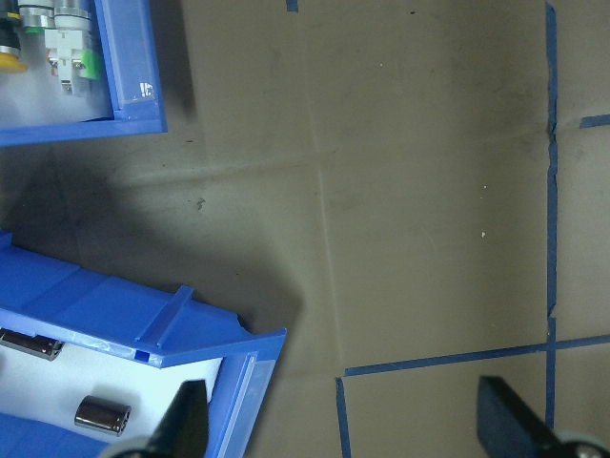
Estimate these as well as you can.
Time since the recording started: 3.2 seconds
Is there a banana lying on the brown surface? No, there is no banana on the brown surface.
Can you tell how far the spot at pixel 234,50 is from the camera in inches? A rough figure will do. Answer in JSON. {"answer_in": 16}
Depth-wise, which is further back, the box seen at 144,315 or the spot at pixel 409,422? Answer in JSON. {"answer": "spot at pixel 409,422"}
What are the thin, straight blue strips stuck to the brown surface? Blue tape
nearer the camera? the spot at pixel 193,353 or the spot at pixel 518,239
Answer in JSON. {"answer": "spot at pixel 193,353"}
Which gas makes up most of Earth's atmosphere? Nitrogen
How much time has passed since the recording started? 3.2 seconds
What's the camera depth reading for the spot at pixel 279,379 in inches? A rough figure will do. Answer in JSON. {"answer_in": 19}
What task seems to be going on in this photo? A gripper seems to be picking or sorting small parts between bins.
